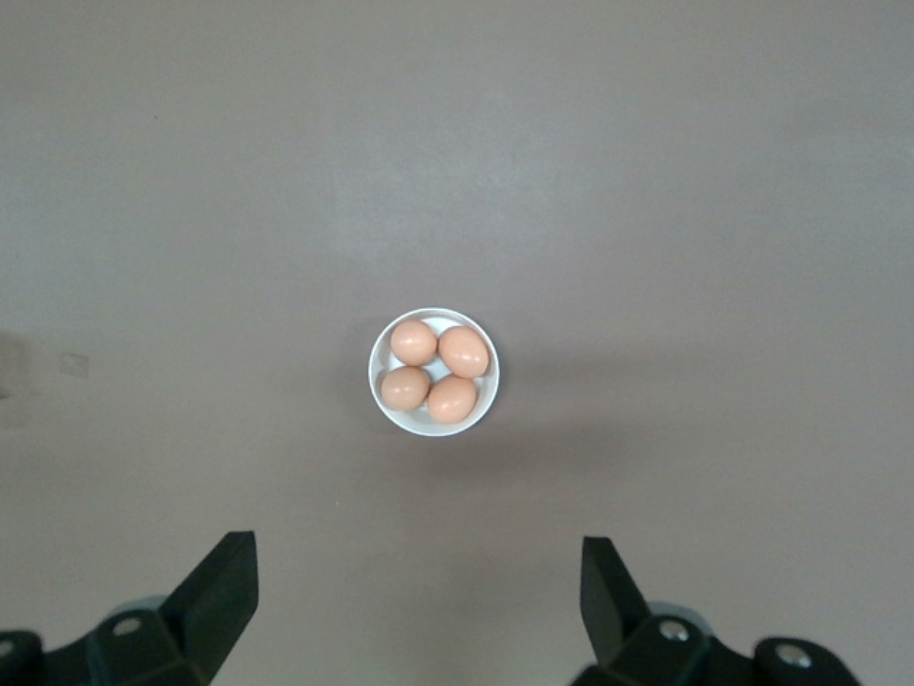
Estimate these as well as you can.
Regardless of apparent size in the photo, which is smaller, the egg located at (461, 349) or the white bowl located at (417, 422)?
the egg
Where the white bowl located at (417, 422) currently is, that's where the egg located at (461, 349) should go; what's the move in the camera's left/right, up/down and forward/back directions?
left by 41 millimeters, down by 68 millimeters, forward by 17 millimeters
